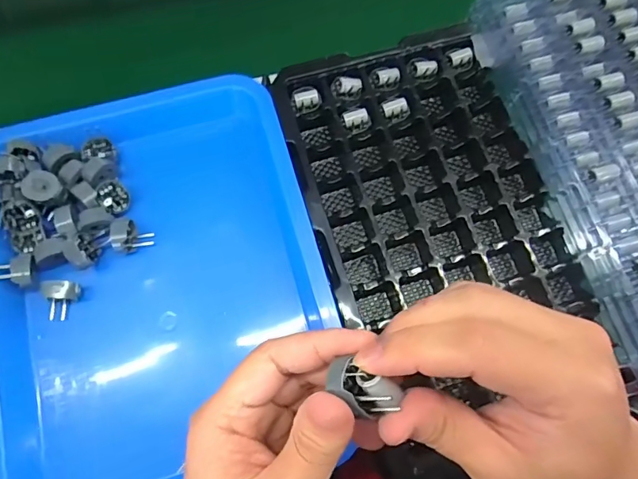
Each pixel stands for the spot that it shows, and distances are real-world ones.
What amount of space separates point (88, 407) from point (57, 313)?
81 mm

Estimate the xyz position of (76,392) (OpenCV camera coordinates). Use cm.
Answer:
(-19.7, 12.4, 36.6)

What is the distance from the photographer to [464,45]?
42.8 cm

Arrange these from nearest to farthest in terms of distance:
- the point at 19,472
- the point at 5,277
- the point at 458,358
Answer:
the point at 458,358 → the point at 19,472 → the point at 5,277

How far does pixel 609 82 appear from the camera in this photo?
39.9 centimetres

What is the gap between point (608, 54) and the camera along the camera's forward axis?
41.3 cm

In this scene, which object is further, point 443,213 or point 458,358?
point 443,213

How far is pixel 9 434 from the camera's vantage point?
0.33 meters

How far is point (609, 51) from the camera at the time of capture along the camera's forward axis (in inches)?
16.25

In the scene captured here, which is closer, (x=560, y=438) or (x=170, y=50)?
(x=560, y=438)

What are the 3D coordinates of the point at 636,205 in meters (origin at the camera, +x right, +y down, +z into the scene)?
(0.259, -0.027, 0.368)

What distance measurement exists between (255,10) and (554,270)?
0.65 m

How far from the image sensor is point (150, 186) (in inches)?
15.62

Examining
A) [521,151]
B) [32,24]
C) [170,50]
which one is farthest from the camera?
[170,50]

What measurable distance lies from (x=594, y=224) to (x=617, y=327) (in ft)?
0.27

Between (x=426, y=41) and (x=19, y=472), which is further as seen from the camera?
(x=426, y=41)

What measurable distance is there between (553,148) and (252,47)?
0.58m

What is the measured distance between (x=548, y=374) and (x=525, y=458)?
4.1cm

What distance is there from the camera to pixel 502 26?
0.42 metres

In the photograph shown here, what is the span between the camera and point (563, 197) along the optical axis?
1.245 ft

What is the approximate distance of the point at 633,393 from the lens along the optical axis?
33.9 centimetres

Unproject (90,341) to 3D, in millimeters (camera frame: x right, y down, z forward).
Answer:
(-194, 86, 383)
